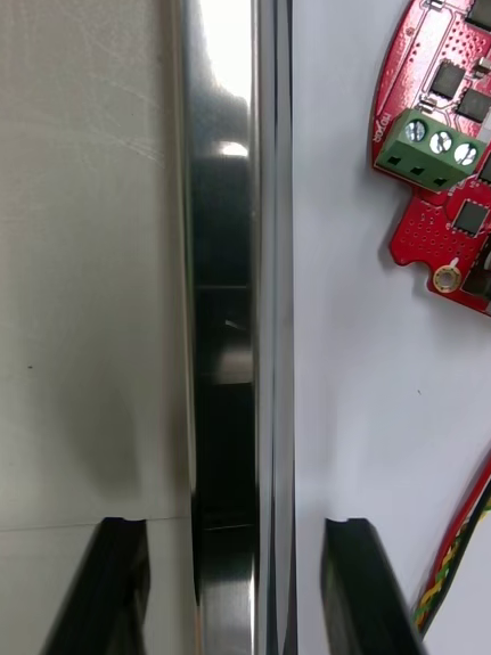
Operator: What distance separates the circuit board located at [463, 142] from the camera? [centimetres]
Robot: 9.0 centimetres
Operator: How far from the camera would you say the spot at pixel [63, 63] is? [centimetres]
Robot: 8.8 centimetres
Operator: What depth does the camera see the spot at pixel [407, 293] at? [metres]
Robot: 0.111 metres
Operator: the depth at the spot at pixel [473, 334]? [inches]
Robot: 4.6 inches
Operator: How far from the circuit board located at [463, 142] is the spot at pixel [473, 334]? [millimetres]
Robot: 49 millimetres
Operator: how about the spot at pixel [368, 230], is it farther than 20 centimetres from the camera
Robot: no
